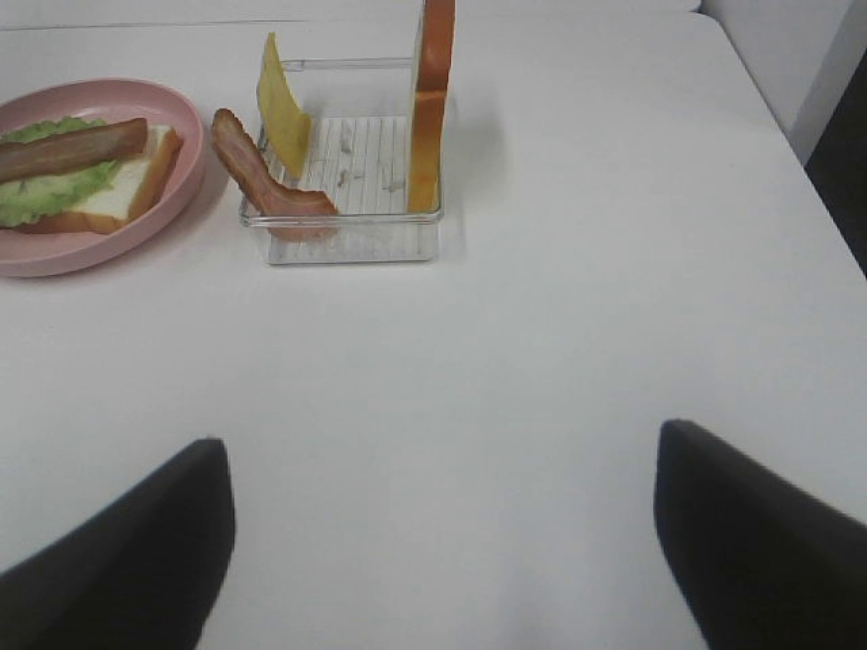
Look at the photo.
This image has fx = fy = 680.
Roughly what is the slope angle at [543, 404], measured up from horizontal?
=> 0°
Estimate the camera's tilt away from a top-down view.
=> 38°
